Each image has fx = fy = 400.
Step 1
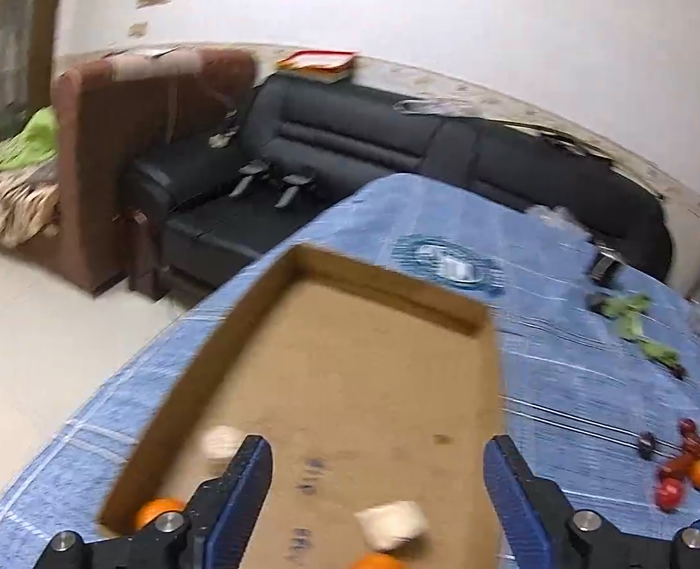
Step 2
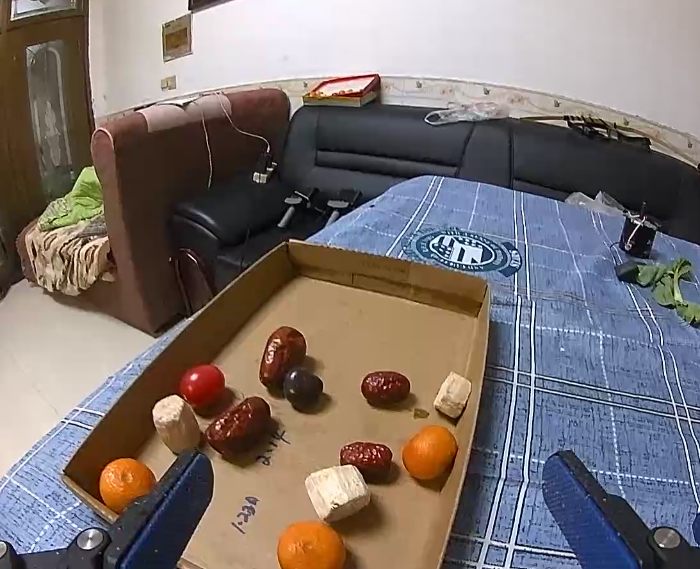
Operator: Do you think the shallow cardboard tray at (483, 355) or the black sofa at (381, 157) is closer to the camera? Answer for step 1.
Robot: shallow cardboard tray
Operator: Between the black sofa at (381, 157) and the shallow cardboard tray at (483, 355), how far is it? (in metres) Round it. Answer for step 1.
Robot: 1.2
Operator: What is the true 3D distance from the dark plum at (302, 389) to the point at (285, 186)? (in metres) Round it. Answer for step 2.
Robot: 1.5
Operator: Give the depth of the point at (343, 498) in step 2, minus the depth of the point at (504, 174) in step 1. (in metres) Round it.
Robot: -1.1
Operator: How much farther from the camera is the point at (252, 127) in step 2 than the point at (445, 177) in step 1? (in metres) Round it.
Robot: 0.3
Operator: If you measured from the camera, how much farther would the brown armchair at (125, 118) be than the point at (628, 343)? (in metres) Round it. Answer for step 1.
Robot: 0.7
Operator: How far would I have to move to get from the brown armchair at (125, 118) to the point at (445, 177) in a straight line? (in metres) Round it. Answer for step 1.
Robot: 1.2
